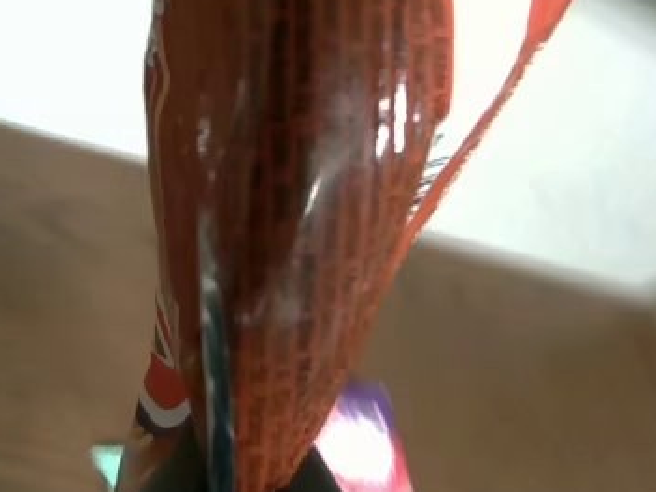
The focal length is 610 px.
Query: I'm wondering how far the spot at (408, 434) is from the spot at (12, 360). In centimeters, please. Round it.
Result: Approximately 40 centimeters.
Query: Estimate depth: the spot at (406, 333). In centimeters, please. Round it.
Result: Looks like 74 centimeters.
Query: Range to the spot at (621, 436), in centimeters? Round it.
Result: 87 centimeters from the camera.
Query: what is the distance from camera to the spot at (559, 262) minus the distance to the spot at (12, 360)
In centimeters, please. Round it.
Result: Approximately 51 centimeters.
